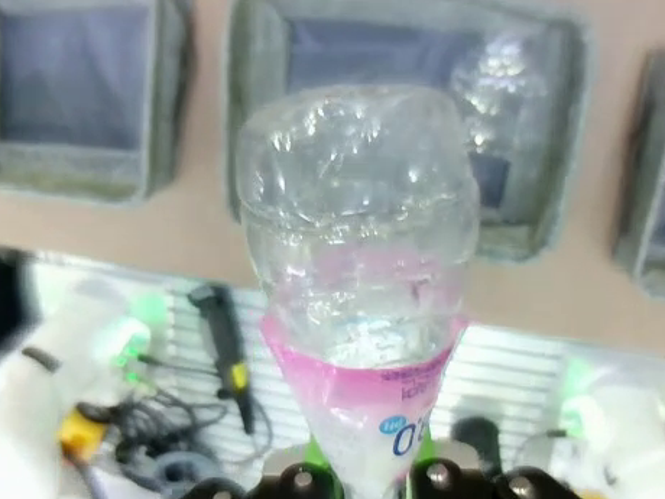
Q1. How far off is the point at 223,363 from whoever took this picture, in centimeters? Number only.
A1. 74.5

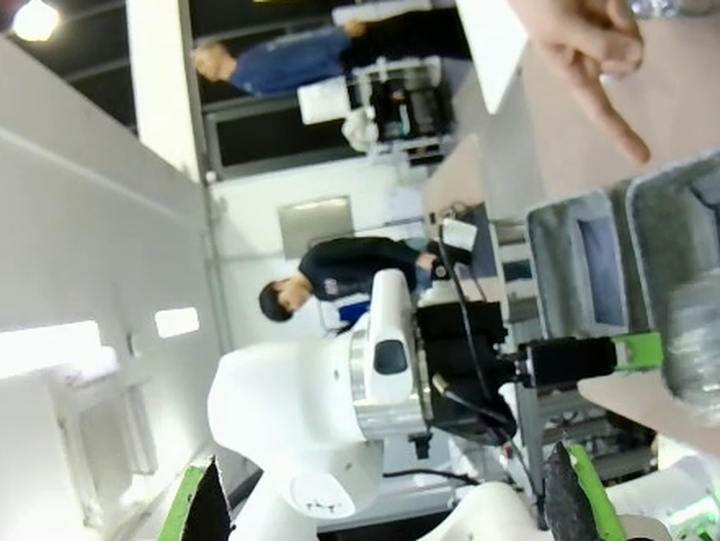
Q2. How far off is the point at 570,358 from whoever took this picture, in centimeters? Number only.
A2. 38.2

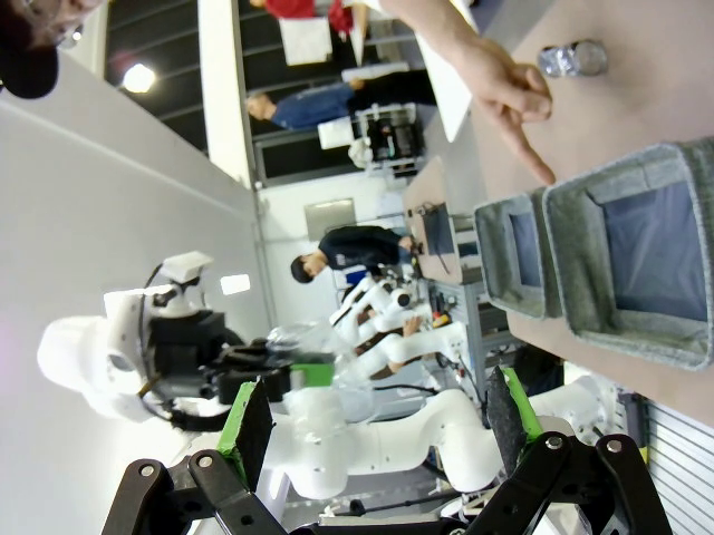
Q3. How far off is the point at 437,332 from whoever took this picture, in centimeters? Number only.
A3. 202.0

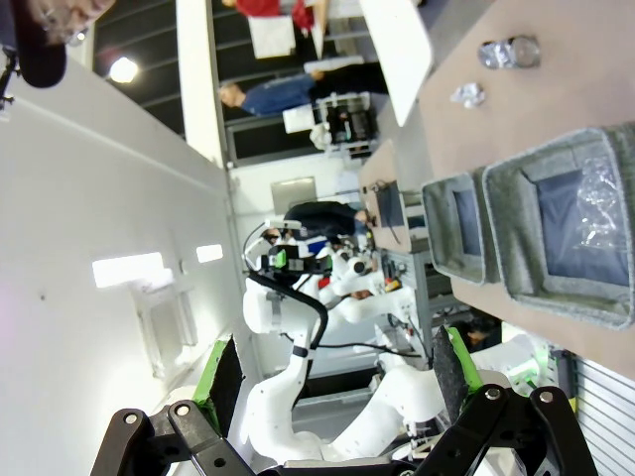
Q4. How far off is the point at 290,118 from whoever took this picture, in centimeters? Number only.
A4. 528.7

